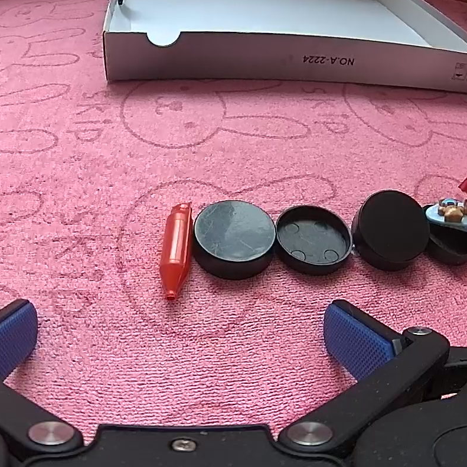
The black cap at pixel (233,235) is approximately 3.2 cm in width.
In the real scene, the shallow white box at pixel (184,20) and the black cap at pixel (233,235) are separated by 25.6 cm, point to point.
The actual distance between the red tube at pixel (178,235) and the black puck at pixel (391,225) is close to 8.9 cm.
From the look of it, the black puck at pixel (391,225) is 17.0 cm from the camera.
